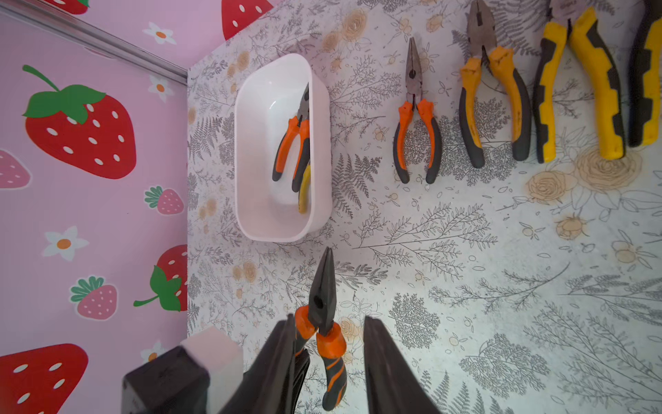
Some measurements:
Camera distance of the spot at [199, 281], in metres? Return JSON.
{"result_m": 0.574}
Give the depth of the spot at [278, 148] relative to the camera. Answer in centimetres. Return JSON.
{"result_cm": 39.9}
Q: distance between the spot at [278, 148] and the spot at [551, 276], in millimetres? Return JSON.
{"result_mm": 378}
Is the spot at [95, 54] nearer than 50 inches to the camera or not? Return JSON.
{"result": true}
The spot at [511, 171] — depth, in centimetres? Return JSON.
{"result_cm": 24.0}
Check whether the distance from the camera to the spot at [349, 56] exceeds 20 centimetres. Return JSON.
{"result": true}
